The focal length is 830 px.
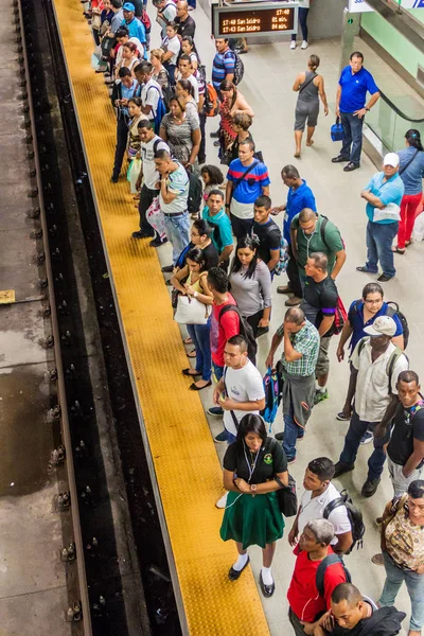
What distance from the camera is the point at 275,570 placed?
20.2 feet

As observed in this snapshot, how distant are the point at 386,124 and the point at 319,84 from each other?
1077mm

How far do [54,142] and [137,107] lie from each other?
20.1 ft

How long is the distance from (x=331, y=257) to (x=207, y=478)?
2.24 m

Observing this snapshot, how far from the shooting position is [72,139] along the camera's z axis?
1481cm

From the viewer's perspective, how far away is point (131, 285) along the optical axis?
30.2 feet

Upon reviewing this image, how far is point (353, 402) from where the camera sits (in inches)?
255

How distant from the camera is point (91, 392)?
9289 mm

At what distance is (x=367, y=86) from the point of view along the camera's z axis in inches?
430

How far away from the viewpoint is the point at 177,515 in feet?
21.7

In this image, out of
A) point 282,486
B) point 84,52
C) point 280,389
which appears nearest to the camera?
point 282,486

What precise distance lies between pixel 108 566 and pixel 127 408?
2.09m

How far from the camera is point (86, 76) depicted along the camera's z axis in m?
14.5

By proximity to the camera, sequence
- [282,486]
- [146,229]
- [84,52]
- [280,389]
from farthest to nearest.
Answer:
[84,52]
[146,229]
[280,389]
[282,486]

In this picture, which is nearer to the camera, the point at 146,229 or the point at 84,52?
the point at 146,229

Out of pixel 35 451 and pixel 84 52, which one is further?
pixel 84 52

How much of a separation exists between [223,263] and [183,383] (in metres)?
1.19

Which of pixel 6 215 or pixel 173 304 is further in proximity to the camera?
pixel 6 215

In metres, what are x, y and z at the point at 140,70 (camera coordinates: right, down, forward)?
(-0.83, -2.88, 9.68)

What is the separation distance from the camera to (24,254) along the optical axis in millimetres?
10219

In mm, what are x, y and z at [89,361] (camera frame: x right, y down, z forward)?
(-1436, 516, 9742)

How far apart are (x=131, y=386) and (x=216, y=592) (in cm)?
337

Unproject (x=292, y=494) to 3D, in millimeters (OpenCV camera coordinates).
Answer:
(518, 1142, 5375)
